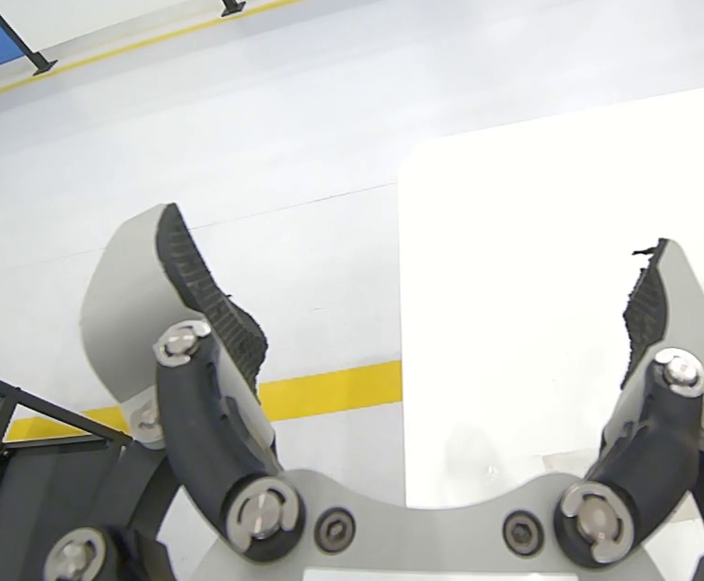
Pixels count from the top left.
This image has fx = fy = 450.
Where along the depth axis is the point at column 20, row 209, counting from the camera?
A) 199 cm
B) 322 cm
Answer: A)
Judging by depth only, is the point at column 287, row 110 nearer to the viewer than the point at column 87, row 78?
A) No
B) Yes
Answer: B)
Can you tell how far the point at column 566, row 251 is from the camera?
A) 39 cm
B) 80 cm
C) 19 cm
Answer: A)
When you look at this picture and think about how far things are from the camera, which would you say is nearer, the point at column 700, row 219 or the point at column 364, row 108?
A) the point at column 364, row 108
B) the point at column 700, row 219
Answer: B)
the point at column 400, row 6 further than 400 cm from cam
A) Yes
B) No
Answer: B)
